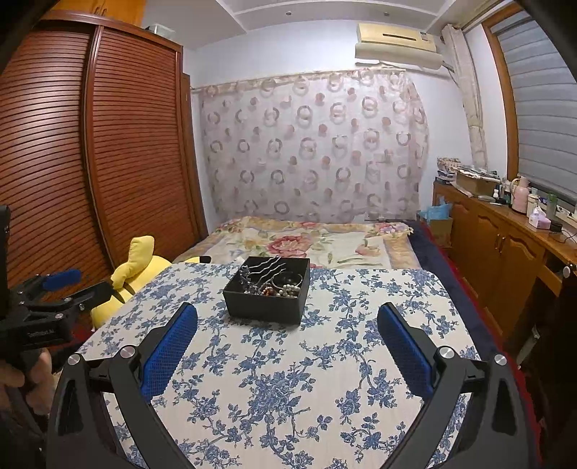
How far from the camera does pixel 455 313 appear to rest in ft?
0.986

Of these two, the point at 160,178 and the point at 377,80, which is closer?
the point at 160,178

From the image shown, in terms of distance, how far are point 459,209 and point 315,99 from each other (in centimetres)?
163.5

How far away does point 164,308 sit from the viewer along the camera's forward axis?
39.8 centimetres

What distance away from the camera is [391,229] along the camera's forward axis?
1358 mm

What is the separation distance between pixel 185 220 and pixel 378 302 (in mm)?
1306

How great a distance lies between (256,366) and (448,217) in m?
1.939

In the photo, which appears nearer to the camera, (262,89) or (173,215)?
(173,215)

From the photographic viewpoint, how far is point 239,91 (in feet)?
6.108

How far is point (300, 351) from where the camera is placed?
296 millimetres

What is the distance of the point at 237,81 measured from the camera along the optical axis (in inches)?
71.45

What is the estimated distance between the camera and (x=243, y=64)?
5.721ft

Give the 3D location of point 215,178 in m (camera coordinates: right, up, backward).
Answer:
(-0.790, 0.721, -2.289)

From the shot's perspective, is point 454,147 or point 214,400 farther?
point 454,147

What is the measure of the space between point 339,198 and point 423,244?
1152 millimetres

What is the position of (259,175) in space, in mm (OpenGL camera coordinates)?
(-285, 702, -2200)

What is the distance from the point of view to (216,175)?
227.5 centimetres

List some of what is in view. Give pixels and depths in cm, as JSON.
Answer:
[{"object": "jewelry", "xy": [274, 281], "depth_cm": 44.3}]
